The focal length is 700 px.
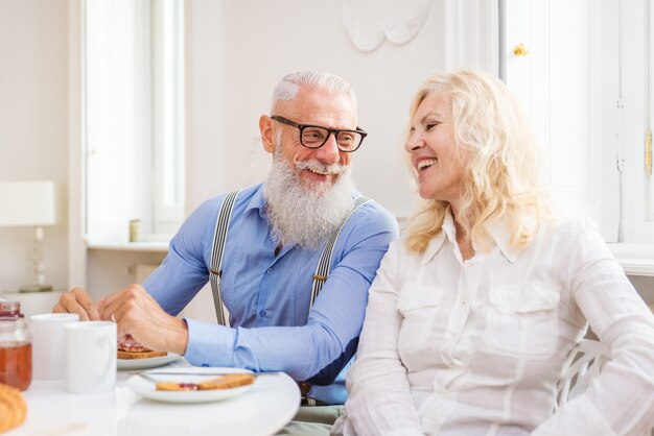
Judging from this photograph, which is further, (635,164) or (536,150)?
(635,164)

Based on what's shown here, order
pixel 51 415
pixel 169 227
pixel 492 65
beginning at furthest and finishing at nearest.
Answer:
pixel 169 227 → pixel 492 65 → pixel 51 415

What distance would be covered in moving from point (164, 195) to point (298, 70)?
1.79m

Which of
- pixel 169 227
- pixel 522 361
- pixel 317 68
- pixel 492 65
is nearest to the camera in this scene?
pixel 522 361

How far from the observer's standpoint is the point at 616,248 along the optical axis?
7.75ft

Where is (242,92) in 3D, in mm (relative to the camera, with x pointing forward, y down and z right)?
(3391, -613, -410)

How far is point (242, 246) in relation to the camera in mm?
2082

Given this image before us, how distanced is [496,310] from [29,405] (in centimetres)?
95

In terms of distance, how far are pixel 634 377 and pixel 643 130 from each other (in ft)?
4.45

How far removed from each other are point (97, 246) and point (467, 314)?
3242 millimetres

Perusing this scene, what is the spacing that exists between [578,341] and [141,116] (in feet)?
11.9

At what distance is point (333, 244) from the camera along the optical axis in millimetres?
1965

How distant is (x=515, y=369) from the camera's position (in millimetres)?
1485

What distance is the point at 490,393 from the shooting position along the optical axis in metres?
1.51

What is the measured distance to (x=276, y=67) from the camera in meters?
3.21

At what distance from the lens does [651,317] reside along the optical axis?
133cm

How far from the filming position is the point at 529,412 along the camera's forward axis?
150 centimetres

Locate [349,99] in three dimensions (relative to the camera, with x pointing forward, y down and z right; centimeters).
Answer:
(212, -36, 7)

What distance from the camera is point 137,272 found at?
443cm

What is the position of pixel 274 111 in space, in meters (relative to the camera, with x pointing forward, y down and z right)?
(2.22, -0.34, -0.17)

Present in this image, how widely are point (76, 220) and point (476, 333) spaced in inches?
136

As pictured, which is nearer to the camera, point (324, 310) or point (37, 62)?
point (324, 310)
